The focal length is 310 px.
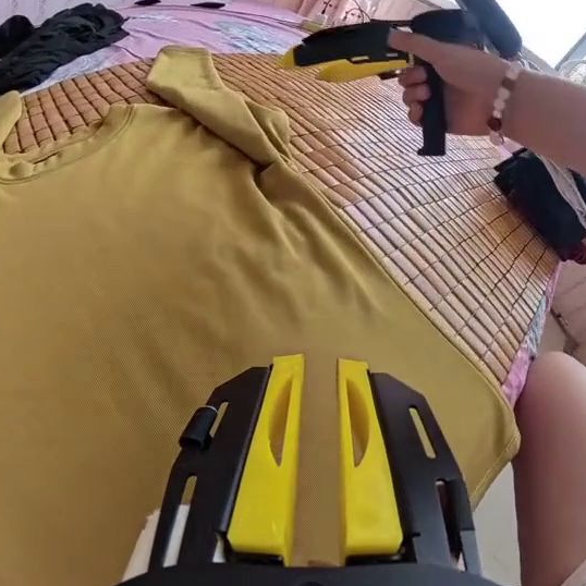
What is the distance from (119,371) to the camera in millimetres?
199

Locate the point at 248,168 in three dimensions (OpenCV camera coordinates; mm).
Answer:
(-55, -154, 369)

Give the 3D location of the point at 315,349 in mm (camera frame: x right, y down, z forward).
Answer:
(18, 46, 252)

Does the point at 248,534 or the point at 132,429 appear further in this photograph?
the point at 132,429

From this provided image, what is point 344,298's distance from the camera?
293 mm

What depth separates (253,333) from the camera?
0.24 metres

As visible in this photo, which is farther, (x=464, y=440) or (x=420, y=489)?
(x=464, y=440)

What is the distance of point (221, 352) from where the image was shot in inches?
9.03

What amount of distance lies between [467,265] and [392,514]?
0.43 m

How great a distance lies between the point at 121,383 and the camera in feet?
0.64

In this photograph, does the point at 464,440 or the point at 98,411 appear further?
the point at 464,440

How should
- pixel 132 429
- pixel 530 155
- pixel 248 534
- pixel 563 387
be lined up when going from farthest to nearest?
pixel 530 155, pixel 563 387, pixel 132 429, pixel 248 534

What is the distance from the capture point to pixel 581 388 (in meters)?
0.29

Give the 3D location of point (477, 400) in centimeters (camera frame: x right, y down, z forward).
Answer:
(19.1, 10.5, 26.7)

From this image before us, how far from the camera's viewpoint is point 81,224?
0.27 metres

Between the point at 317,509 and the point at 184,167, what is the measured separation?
1.222 feet

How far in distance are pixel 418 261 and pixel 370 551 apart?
0.37 meters

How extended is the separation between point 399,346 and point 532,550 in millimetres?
317

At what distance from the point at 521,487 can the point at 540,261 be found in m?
0.47

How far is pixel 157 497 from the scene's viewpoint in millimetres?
159

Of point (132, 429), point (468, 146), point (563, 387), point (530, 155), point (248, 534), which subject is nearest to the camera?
point (248, 534)

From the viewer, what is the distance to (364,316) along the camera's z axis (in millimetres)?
287

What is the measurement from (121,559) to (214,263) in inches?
9.50
